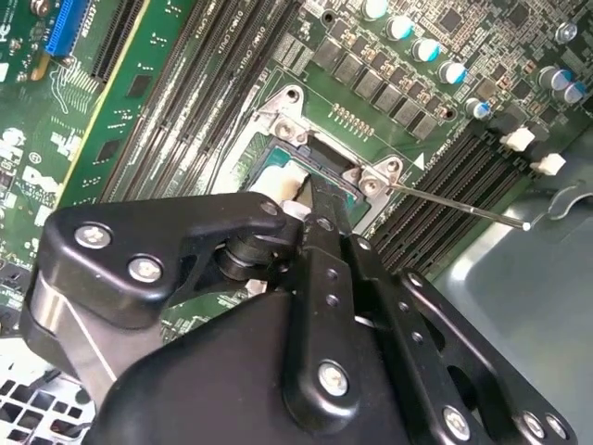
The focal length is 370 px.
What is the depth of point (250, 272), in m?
0.109
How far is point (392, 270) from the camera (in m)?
0.197
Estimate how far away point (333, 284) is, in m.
0.087
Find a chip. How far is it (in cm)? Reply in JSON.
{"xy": [367, 87], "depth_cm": 14.8}
